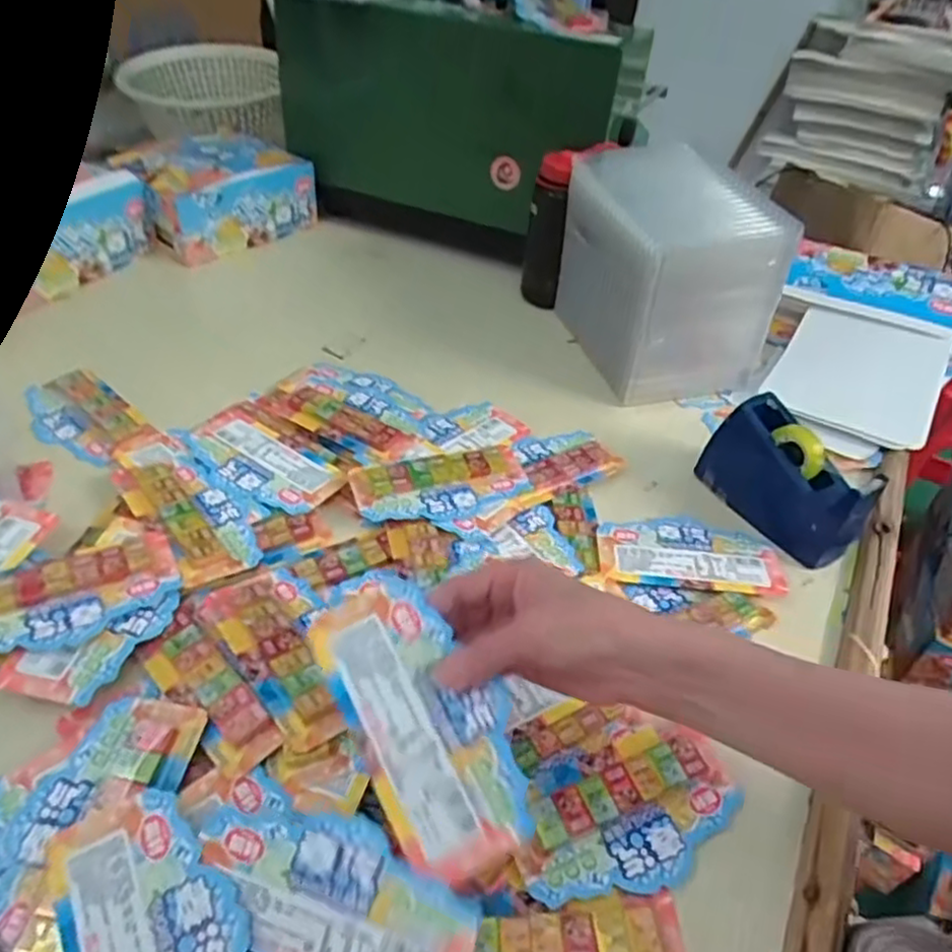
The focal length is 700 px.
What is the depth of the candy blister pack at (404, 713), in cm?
36.5
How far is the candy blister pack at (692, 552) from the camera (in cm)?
57.2
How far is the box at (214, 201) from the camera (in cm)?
91.9
